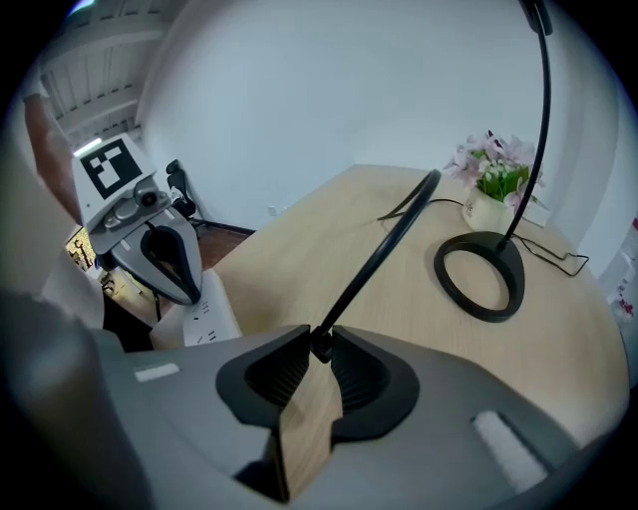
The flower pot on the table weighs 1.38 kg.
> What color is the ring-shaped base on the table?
Black
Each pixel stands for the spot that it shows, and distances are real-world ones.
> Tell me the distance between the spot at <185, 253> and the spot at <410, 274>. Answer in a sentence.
Measured in 3D, the distance from the spot at <185, 253> to the spot at <410, 274> is 0.284 m.
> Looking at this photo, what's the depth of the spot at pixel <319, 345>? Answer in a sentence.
Relative to the camera, the spot at pixel <319, 345> sits at a depth of 0.101 m.
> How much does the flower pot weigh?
1.38 kg
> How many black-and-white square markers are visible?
One
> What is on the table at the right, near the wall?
It is a white pot of pink and white flowers with green leaves.
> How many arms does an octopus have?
Eight
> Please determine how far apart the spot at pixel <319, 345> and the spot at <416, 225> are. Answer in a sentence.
A straight line from the spot at pixel <319, 345> to the spot at <416, 225> would be 0.272 m long.
